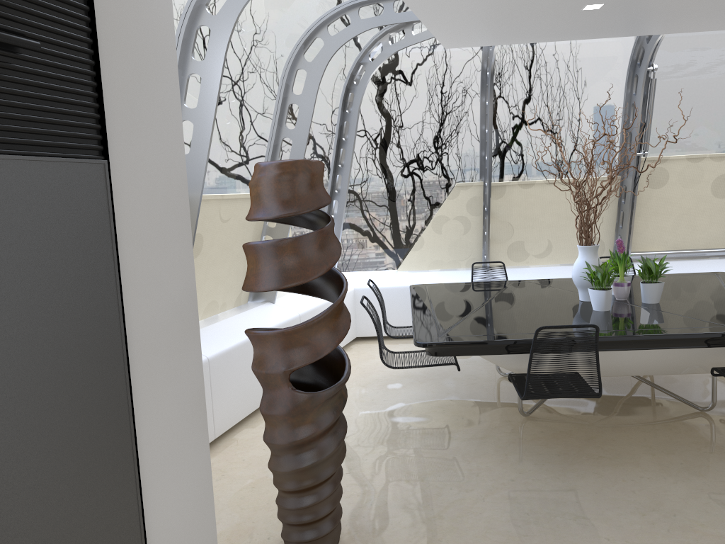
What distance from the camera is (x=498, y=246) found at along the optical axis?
7.42m

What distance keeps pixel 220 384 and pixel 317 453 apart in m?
1.75

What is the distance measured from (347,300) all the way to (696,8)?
164 inches

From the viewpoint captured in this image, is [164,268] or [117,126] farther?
[164,268]

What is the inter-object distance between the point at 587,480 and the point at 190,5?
3.67m

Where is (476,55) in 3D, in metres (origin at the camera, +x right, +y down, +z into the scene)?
(1.19, -2.24, 6.51)

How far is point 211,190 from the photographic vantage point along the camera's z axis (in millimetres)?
4786

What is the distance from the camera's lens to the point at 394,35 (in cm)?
618

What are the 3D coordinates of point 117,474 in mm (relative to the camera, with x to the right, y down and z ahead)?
(-745, 618, 1912)

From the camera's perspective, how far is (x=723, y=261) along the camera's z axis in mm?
7092

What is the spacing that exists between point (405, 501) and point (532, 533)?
0.70 m

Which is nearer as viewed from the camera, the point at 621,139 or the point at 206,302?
the point at 206,302

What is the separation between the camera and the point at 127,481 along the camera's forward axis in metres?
1.95

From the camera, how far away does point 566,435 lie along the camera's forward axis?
4.20m

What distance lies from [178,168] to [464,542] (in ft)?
7.02

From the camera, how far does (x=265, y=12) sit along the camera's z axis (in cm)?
458

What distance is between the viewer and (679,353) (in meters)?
4.07

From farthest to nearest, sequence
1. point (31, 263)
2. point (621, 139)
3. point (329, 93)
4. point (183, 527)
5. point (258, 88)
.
point (621, 139) > point (329, 93) > point (258, 88) > point (183, 527) > point (31, 263)

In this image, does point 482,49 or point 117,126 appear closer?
point 117,126

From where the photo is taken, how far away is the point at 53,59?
67.5 inches

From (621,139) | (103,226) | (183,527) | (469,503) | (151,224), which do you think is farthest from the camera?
(621,139)

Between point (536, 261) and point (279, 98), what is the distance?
146 inches

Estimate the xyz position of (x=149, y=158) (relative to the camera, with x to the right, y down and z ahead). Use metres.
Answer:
(-0.71, -0.38, 2.10)
